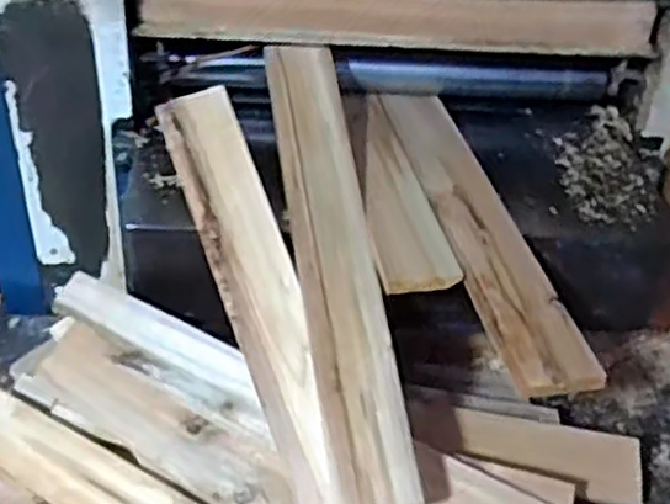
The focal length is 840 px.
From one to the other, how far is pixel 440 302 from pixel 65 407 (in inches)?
14.43

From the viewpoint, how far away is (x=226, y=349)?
0.77 metres

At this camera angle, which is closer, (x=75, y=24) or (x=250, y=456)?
(x=250, y=456)

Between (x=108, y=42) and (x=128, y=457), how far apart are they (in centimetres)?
39.9

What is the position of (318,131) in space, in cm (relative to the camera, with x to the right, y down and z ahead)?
(-1.6, -11.6, 81.2)

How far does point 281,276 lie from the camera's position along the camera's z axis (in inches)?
29.39

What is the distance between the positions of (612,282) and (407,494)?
31.1cm

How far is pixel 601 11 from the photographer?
2.758ft

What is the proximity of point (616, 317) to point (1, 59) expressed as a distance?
0.66m

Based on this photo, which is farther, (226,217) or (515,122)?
(515,122)

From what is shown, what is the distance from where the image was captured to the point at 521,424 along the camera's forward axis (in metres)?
0.85

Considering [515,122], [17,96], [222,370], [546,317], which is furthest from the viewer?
[515,122]

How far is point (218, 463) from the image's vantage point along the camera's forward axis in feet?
2.40

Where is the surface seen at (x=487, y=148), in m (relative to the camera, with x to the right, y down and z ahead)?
(0.163, -0.111, 0.901)

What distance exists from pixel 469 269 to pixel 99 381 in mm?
343

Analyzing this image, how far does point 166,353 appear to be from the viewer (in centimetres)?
76.3

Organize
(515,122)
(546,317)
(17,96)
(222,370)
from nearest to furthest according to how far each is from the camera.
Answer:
(546,317) → (222,370) → (17,96) → (515,122)

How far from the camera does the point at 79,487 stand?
731mm

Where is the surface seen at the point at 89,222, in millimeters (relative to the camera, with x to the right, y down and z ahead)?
(-280, -34, 966)

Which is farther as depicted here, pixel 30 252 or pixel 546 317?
pixel 30 252

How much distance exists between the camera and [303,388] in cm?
71.6

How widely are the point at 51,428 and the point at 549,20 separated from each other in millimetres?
616

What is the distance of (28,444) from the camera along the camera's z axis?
75.7 cm
